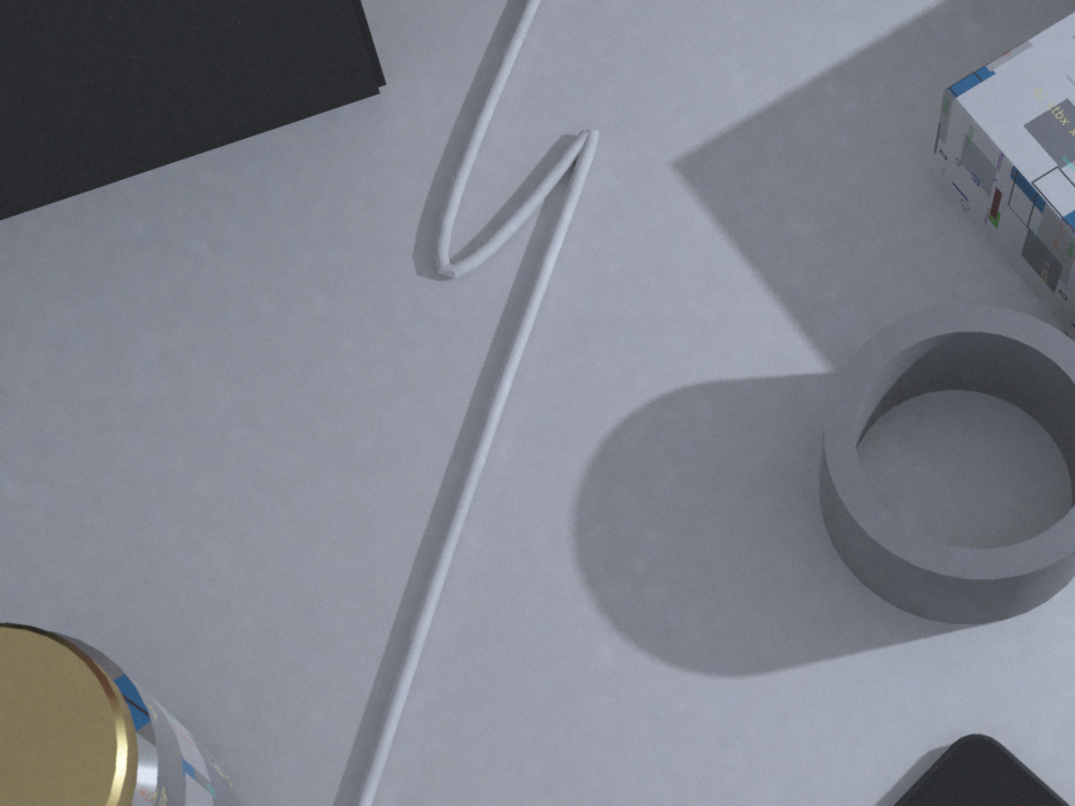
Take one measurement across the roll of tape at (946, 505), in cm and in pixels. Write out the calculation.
Actual span ≈ 10.5 cm
Edge pixels: (946, 305), (946, 622)
Apparent span = 622 − 305 = 317 px
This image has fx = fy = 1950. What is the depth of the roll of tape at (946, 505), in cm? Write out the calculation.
Distance from the camera = focal length × actual span / apparent span = 1950 × 10.5 / 317 = 64.6 cm
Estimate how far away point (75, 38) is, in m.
0.674
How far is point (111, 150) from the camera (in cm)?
73.7
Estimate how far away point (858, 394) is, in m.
0.639
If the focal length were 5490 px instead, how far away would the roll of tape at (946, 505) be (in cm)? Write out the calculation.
Distance from the camera = focal length × actual span / apparent span = 5490 × 10.5 / 317 = 181.8 cm
